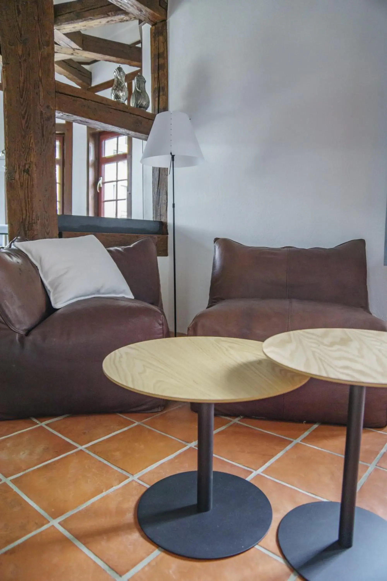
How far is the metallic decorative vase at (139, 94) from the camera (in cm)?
332.0
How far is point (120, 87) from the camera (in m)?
3.26
